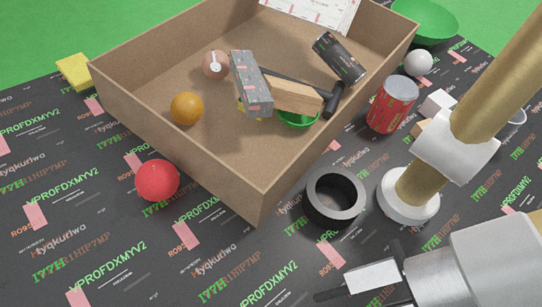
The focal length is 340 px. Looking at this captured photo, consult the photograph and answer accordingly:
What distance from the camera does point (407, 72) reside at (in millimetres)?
865

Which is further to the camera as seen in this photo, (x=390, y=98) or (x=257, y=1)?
(x=257, y=1)

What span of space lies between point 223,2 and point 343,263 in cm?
63.3

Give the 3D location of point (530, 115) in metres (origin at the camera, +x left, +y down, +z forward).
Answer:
(-0.640, -0.094, 0.845)

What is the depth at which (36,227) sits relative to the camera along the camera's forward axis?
1.789 ft

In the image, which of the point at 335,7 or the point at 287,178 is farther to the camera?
the point at 335,7

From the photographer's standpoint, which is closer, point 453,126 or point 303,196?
point 453,126

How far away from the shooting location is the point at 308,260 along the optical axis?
22.28 inches

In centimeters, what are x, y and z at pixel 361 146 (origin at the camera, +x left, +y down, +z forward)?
(-19.0, -1.4, 72.2)

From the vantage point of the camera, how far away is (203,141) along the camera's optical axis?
67.8 cm

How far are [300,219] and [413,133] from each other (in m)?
0.339

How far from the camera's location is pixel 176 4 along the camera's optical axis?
2453 mm

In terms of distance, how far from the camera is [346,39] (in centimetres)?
93.3

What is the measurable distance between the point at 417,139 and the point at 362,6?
0.496 meters

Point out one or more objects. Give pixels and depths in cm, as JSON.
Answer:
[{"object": "can", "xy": [392, 103], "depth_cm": 67.8}, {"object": "block", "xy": [293, 96], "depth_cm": 65.6}, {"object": "ball", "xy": [418, 62], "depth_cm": 82.9}]

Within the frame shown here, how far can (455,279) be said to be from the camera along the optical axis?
0.278 metres

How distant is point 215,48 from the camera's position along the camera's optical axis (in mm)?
846

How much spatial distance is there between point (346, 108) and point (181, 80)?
374 mm
